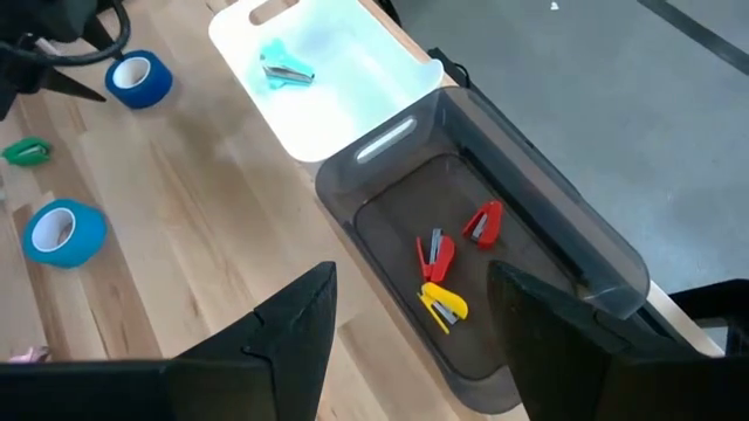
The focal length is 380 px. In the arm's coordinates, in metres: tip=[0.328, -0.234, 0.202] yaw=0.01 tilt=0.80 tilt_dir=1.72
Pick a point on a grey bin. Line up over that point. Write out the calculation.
Grey bin: at (585, 250)
Where the gripper would land: (432, 344)
Gap right in the picture: about 0.114 m
Gap up in the picture: about 0.059 m
Picture right, in the arm's axes = (cos(yaw), sin(yaw)) = (cos(0.01), sin(0.01)) = (1.000, 0.010)
Picture up, in the arm's axes = (-sin(yaw), cos(yaw)) = (-0.010, 1.000)
Move = gap right * picture right + gap up * picture up = 0.114 * (1.000, 0.010) + 0.059 * (-0.010, 1.000) = (0.113, 0.060) m
New position = tip + move = (0.328, -0.234) + (0.113, 0.060) = (0.441, -0.174) m
Length of the move = sqrt(0.113^2 + 0.060^2) = 0.128 m
Already lined up (within 0.02 m)? 0.128 >= 0.02, so no
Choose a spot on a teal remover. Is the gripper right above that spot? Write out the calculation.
Teal remover: at (282, 63)
Where the gripper would land: (432, 344)
Gap right in the picture: about -0.132 m
Gap up in the picture: about 0.261 m
Picture right, in the arm's axes = (cos(yaw), sin(yaw)) = (cos(0.01), sin(0.01)) = (1.000, 0.010)
Picture up, in the arm's axes = (-sin(yaw), cos(yaw)) = (-0.010, 1.000)
Move = gap right * picture right + gap up * picture up = -0.132 * (1.000, 0.010) + 0.261 * (-0.010, 1.000) = (-0.135, 0.260) m
New position = tip + move = (0.328, -0.234) + (-0.135, 0.260) = (0.193, 0.026) m
Length of the move = sqrt((-0.135)^2 + 0.260^2) = 0.293 m
Lined up (within 0.02 m)? 0.293 >= 0.02, so no
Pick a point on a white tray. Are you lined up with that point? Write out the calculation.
White tray: at (404, 82)
Where the gripper would land: (432, 344)
Gap right in the picture: about -0.013 m
Gap up in the picture: about 0.232 m
Picture right, in the arm's axes = (cos(yaw), sin(yaw)) = (cos(0.01), sin(0.01)) = (1.000, 0.010)
Picture up, in the arm's axes = (-sin(yaw), cos(yaw)) = (-0.010, 1.000)
Move = gap right * picture right + gap up * picture up = -0.013 * (1.000, 0.010) + 0.232 * (-0.010, 1.000) = (-0.015, 0.232) m
New position = tip + move = (0.328, -0.234) + (-0.015, 0.232) = (0.313, -0.002) m
Length of the move = sqrt((-0.015)^2 + 0.232^2) = 0.232 m
Lined up (within 0.02 m)? 0.232 >= 0.02, so no
